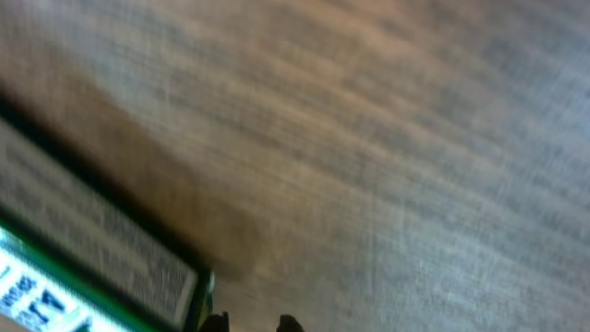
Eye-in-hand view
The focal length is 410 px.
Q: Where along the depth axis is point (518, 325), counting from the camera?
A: 10.7 cm.
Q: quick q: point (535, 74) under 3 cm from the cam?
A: nope
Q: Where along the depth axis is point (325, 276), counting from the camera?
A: About 10.3 cm.
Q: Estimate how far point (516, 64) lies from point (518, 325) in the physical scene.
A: Just about 7.1 cm.
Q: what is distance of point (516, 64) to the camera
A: Around 7.0 cm.
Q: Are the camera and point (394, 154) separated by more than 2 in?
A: yep
